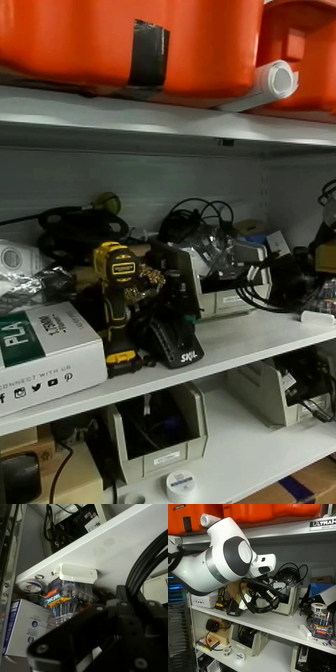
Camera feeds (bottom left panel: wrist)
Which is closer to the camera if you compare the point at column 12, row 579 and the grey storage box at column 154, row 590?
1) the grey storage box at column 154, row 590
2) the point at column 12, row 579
1

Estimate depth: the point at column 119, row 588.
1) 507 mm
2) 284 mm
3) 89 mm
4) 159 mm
4

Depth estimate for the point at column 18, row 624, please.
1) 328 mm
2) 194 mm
1

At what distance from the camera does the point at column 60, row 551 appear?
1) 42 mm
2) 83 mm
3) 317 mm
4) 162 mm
3

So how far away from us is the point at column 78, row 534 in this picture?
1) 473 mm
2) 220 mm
1

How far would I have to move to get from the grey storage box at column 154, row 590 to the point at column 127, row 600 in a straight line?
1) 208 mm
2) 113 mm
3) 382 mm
1

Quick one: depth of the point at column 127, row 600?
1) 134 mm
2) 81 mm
1

